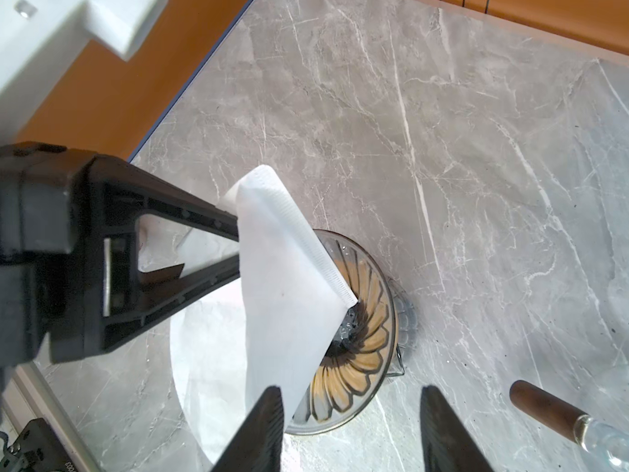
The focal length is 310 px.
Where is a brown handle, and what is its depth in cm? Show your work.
Position in the image: (534, 401)
Edge pixels: (510, 388), (575, 424)
Size in pixels = √((575 − 510)² + (424 − 388)²) = 74 px
Physical size ≈ 5.3 cm
Distance from the camera = focal length × physical size / size in pixels = 310 × 5.3 / 74 = 22.2 cm
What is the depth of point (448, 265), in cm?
33.4
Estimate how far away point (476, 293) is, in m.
0.320
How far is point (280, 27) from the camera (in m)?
0.496
